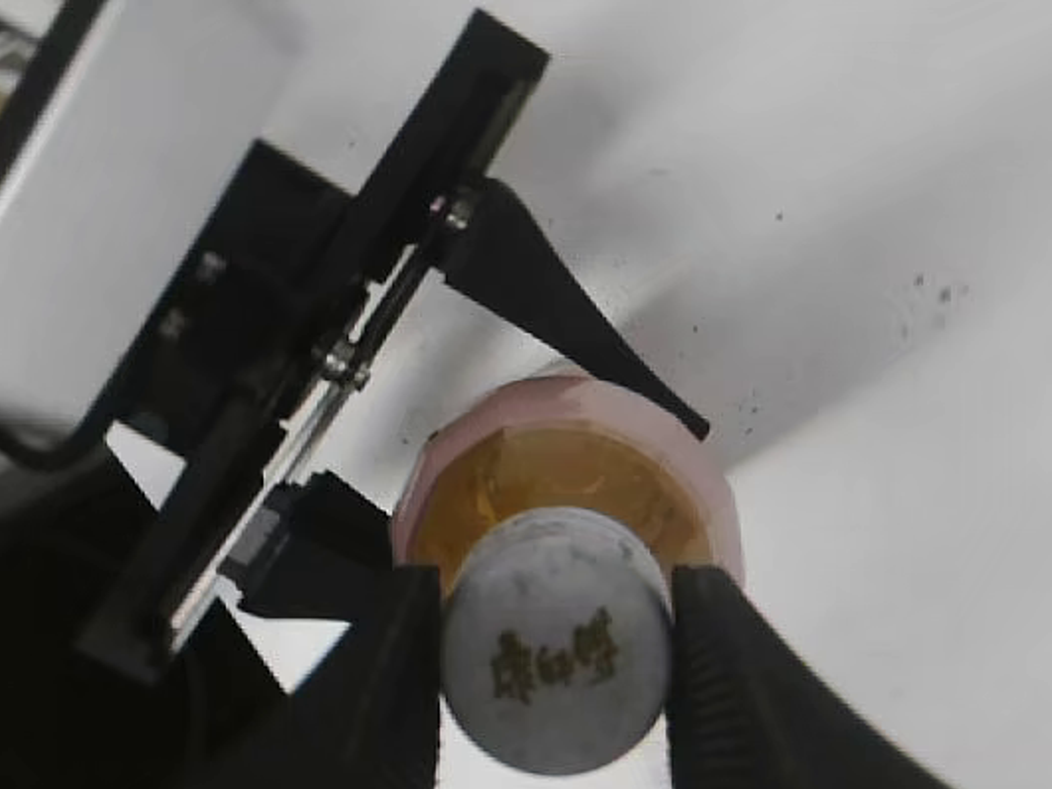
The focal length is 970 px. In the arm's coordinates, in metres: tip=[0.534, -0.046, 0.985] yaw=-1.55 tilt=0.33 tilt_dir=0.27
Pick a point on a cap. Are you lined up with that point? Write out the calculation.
Cap: at (553, 659)
Going straight down, the gripper lands at: (560, 642)
Gap right in the image: about 0.000 m
Gap up in the image: about 0.002 m
Image right, in the arm's axes = (cos(yaw), sin(yaw)) = (cos(-1.55), sin(-1.55)) = (0.021, -1.000)
Image up, in the arm's axes = (-sin(yaw), cos(yaw)) = (1.000, 0.021)
Move = gap right * image right + gap up * image up = 0.000 * (0.021, -1.000) + 0.002 * (1.000, 0.021) = (0.002, 0.000) m
Goal = tip + move = (0.534, -0.046) + (0.002, 0.000) = (0.536, -0.046) m
Distance to move = sqrt(0.002^2 + 0.000^2) = 0.002 m
Lined up (within 0.02 m)? 0.002 < 0.02, so yes
